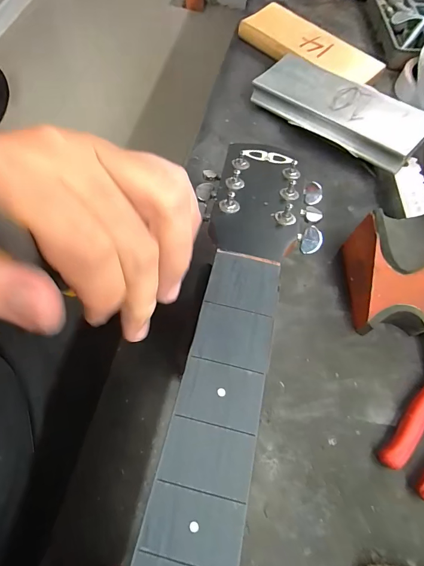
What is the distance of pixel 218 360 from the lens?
18.6 cm

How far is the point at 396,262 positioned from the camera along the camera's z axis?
301 millimetres

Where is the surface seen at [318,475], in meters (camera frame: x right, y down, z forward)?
(0.085, 0.155, 0.270)

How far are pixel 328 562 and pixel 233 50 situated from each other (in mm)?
617

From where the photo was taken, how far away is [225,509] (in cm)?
15.5

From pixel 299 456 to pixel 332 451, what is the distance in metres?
0.029

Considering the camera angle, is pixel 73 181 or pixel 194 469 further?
pixel 194 469

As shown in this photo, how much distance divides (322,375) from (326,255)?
130 millimetres

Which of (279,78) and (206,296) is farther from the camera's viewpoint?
(279,78)

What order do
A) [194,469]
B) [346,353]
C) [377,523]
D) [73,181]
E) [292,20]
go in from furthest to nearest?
[292,20] > [346,353] > [377,523] > [194,469] > [73,181]

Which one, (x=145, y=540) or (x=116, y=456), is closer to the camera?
(x=145, y=540)

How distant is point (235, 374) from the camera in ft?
0.602

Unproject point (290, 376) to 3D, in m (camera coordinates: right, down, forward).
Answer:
(0.070, 0.084, 0.302)

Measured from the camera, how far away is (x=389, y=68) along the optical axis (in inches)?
19.72

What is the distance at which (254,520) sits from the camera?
0.832 feet

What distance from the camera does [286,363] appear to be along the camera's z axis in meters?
0.307

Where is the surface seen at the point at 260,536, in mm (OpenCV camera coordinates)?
(36, 192, 250)

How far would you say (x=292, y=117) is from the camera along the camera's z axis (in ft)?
1.363

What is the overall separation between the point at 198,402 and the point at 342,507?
0.178 meters

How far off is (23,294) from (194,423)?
105 mm

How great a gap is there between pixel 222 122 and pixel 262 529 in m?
0.438

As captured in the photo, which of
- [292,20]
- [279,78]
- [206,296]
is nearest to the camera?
[206,296]

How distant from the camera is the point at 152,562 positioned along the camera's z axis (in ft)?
0.471
